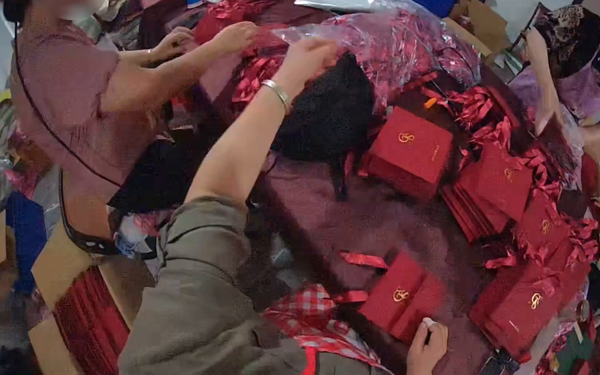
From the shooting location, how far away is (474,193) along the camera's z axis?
0.44 m

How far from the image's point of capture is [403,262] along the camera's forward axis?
429 millimetres

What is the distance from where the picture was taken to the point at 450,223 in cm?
45.3

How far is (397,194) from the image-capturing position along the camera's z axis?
47.6 centimetres

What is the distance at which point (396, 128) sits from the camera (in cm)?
46.8

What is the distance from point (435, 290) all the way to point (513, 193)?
0.969 feet

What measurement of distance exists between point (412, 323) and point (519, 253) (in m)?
0.30

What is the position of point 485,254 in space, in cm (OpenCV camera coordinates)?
(39.1, 13.6, 40.8)

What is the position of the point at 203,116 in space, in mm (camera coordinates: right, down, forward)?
(-261, -194, 619)

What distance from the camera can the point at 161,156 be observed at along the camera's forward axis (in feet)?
1.90

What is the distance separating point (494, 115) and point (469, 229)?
0.33 m

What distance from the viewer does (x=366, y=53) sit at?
52.4 centimetres

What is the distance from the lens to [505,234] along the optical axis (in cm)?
40.6

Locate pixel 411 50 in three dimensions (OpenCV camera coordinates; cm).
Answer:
(30.2, -38.8, 56.9)

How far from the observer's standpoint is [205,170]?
0.31m
